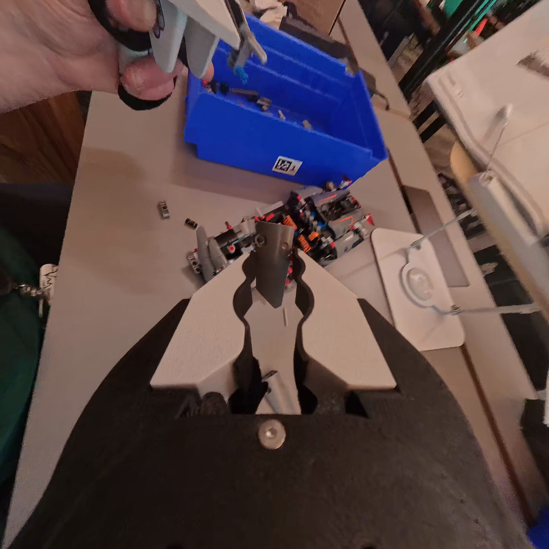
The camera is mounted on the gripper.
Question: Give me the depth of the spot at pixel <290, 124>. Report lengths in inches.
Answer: About 11.5 inches from the camera.

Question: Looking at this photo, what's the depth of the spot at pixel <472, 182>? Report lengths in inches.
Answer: The depth is 11.3 inches.

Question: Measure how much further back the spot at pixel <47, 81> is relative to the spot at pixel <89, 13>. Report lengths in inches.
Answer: That's about 1.8 inches.

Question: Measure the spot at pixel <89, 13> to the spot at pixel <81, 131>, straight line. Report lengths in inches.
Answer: 22.8 inches

